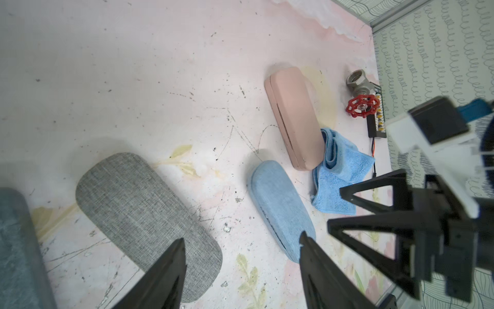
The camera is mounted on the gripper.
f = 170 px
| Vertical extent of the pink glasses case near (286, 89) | 3.0cm |
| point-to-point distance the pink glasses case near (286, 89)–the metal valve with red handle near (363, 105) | 23.7cm |
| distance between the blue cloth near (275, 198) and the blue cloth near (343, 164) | 16.3cm |
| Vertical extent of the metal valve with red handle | 5.8cm |
